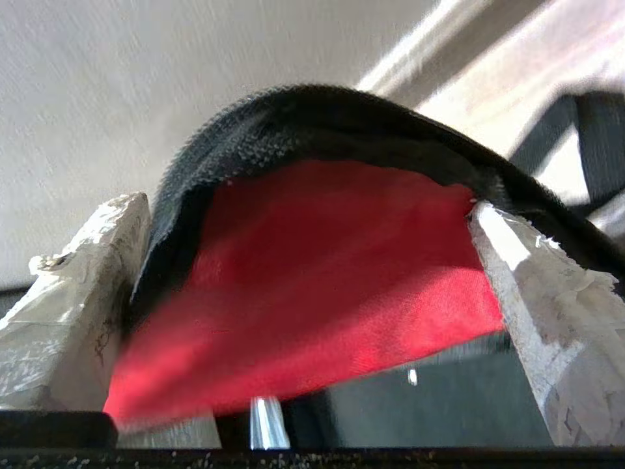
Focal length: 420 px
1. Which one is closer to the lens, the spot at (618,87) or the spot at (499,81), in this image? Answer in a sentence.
Of the spot at (618,87) and the spot at (499,81), the lower depth value goes to the spot at (618,87).
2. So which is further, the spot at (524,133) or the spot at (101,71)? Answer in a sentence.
Out of the spot at (524,133) and the spot at (101,71), the one further from the camera is the spot at (524,133).
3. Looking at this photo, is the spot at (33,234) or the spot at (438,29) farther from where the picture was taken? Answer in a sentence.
As for the spot at (33,234) and the spot at (438,29), the farther away is the spot at (33,234).
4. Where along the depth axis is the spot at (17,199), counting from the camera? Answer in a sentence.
The camera sees the spot at (17,199) at a depth of 0.373 meters.
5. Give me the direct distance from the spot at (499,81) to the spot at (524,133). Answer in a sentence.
The real-world distance between the spot at (499,81) and the spot at (524,133) is approximately 0.051 meters.
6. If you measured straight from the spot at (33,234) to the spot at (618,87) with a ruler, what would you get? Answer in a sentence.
In the real scene, the spot at (33,234) and the spot at (618,87) are separated by 0.558 meters, point to point.
